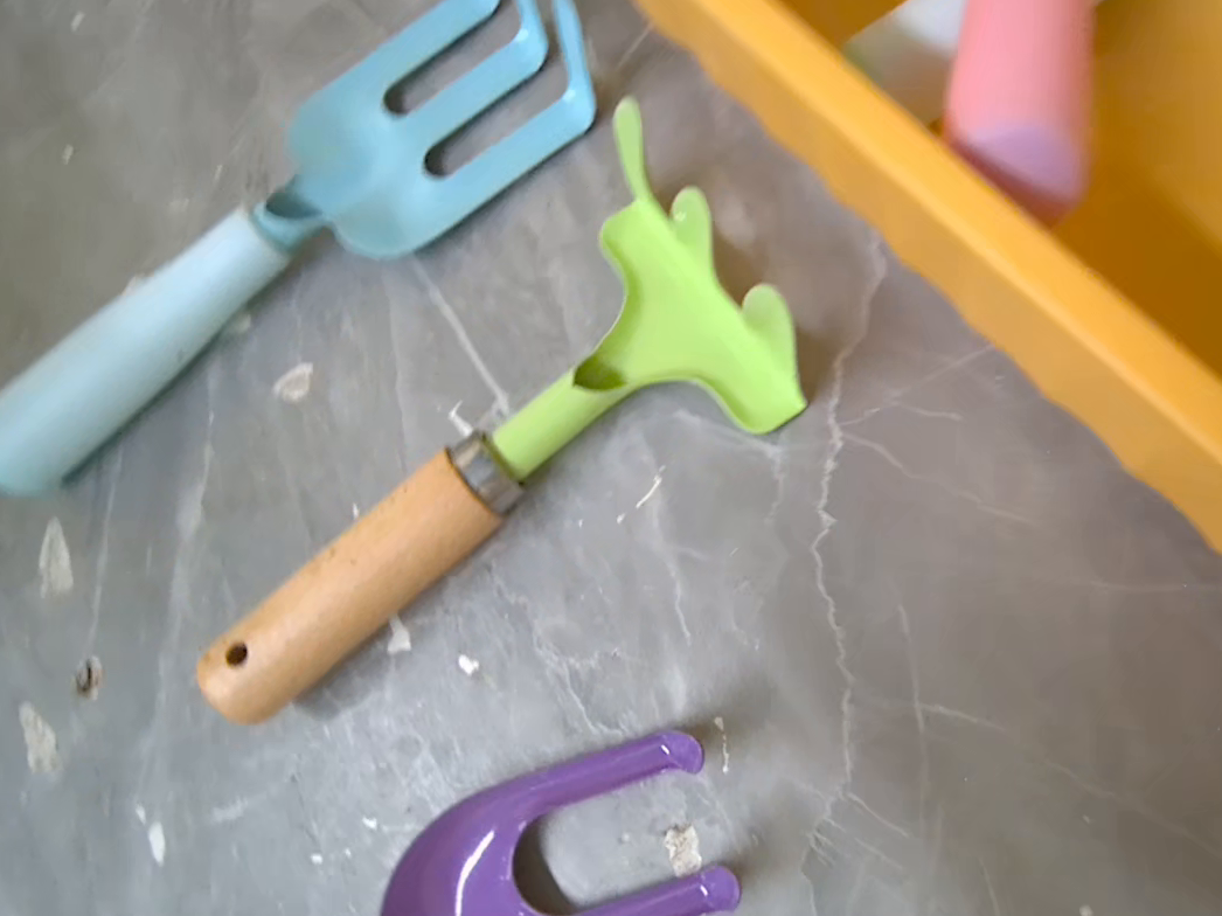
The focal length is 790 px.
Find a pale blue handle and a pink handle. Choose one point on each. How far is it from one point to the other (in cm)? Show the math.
Pale blue handle: pixel (37, 429), depth ≈ 22.9 cm
Pink handle: pixel (1019, 94), depth ≈ 14.0 cm
Offset in the image plane ≈ 25.5 cm
Depth offset = 22.9 - 14.0 = 8.9 cm
Straight-line distance = √(offset in the image plane² + depth offset²) = √(25.5² + 8.9²) = 27.0 cm
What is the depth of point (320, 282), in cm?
24.0
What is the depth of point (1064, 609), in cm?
17.5
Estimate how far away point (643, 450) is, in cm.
20.4
